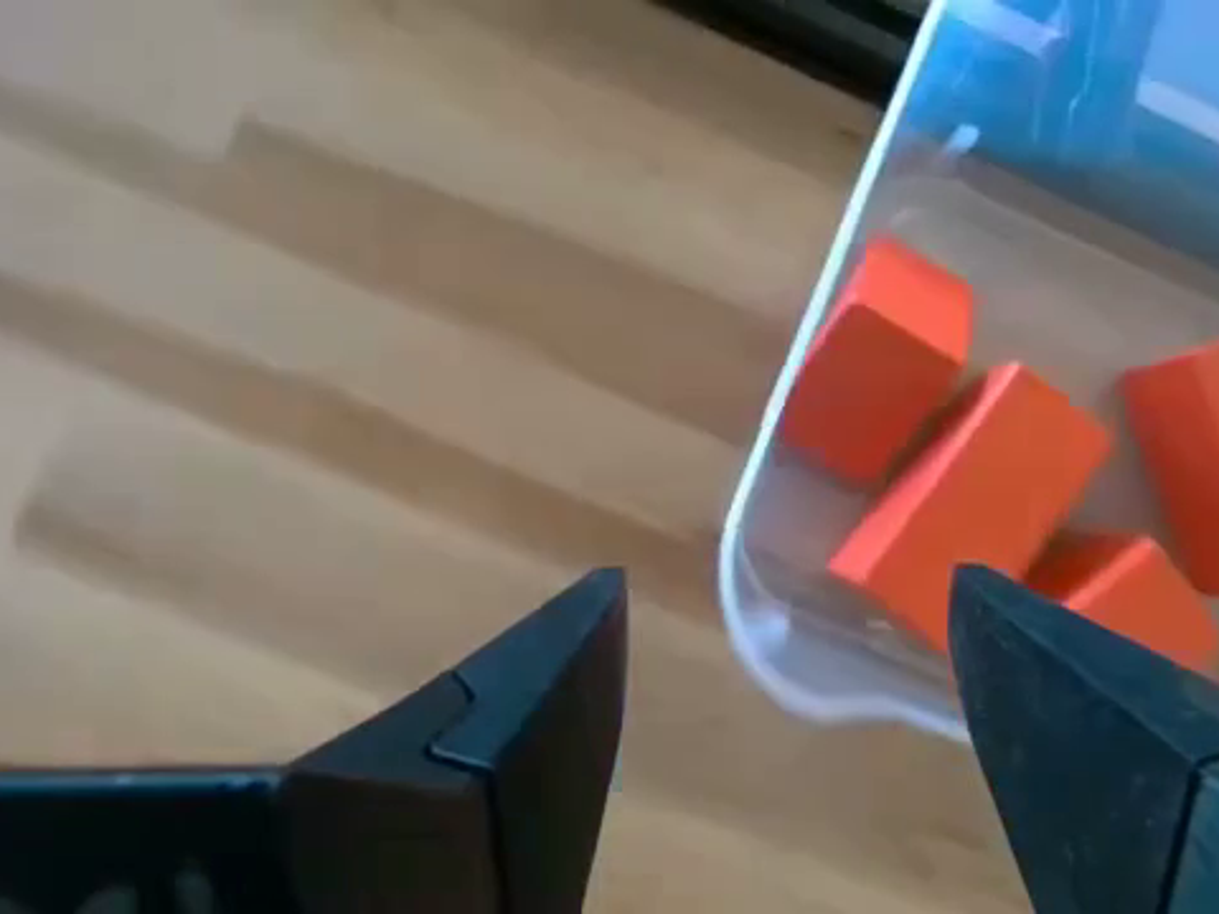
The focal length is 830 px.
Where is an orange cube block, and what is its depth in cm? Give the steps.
Position in the image: (984, 496)
Edges: (888, 608), (1068, 401)
Span in the image = √((1068 − 888)² + (608 − 401)²) = 274 px
Physical span ≈ 6.1 cm
Distance = focal length × physical span ÷ span in the image = 830 × 6.1 ÷ 274 = 18.5 cm
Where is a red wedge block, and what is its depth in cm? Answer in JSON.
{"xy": [1105, 572], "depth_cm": 18.5}
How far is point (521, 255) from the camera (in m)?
0.21
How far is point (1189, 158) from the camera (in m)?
0.20
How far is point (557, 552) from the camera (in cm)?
20.3
